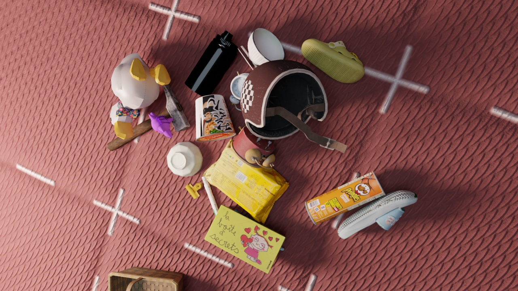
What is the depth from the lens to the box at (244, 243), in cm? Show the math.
Opposite edges: (211, 222), (276, 256)
Physical size parallel to the image plane ≈ 22.4 cm
Size in pixels = √((276 - 211)² + (256 - 222)²) = 73 px
Focal length ≈ 370 px
Distance = focal length · physical size / size in pixels = 370 · 22.4 / 73 = 113.5 cm
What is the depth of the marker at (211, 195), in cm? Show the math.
Opposite edges: (203, 176), (216, 213)
Physical size parallel to the image plane ≈ 13.0 cm
Size in pixels = √((216 - 203)² + (213 - 176)²) = 39 px
Distance = focal length · physical size / size in pixels = 370 · 13.0 / 39 = 123.3 cm
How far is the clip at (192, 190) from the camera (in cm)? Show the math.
Opposite edges: (185, 187), (202, 187)
Physical size parallel to the image plane ≈ 5.5 cm
Size in pixels = 202 - 185 = 17 px
Distance = focal length · physical size / size in pixels = 370 · 5.5 / 17 = 119.7 cm
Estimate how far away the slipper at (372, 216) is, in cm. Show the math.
Opposite edges: (340, 238), (414, 192)
Physical size parallel to the image plane ≈ 24.3 cm
Size in pixels = √((414 - 340)² + (238 - 192)²) = 87 px
Distance = focal length · physical size / size in pixels = 370 · 24.3 / 87 = 103.3 cm
